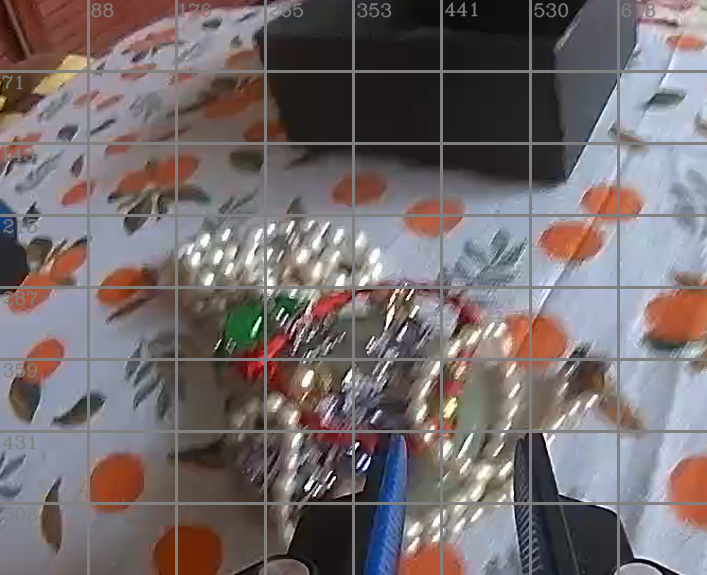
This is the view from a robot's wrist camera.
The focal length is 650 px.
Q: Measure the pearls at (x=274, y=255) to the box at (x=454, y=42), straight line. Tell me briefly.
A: roughly 3.6 in
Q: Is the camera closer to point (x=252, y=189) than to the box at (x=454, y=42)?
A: No
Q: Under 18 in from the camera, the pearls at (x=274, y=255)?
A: Yes
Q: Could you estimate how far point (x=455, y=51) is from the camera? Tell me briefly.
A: Roughly 8.0 in.
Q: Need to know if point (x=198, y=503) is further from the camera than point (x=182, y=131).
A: No
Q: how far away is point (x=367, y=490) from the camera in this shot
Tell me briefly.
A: I'd estimate 4.0 in.
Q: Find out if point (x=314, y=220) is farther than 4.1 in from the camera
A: Yes
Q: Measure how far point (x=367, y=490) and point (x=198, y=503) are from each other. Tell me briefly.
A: I'd say 3.4 in.
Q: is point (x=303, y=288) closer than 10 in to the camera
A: Yes
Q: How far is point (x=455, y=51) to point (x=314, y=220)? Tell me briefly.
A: The distance is about 3.2 in.
